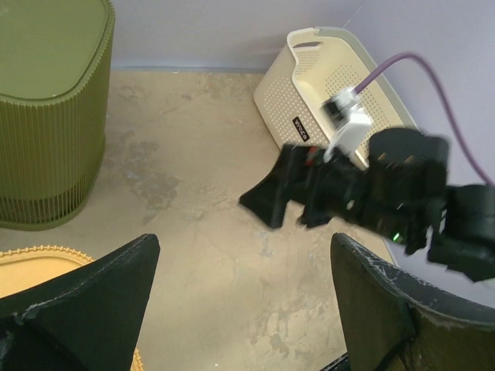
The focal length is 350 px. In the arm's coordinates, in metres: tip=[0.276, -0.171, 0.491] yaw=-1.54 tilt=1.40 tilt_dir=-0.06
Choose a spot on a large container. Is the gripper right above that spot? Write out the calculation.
Large container: pixel (17, 42)
Going straight down, the gripper lands at: (103, 341)
Error right in the image ≈ -0.165 m
Error up in the image ≈ 0.225 m
Image right, in the arm's axes = (cos(yaw), sin(yaw)) = (cos(-1.54), sin(-1.54)) = (0.031, -1.000)
Image up, in the arm's axes = (-sin(yaw), cos(yaw)) = (1.000, 0.031)
Move = error right × image right + error up × image up = -0.165 × (0.031, -1.000) + 0.225 × (1.000, 0.031) = (0.220, 0.172) m
New position = tip + move = (0.276, -0.171) + (0.220, 0.172) = (0.496, 0.001) m
Length of the move = √(0.220² + 0.172²) = 0.279 m
Lined up (within 0.02 m)? 0.279 ≥ 0.02, so no
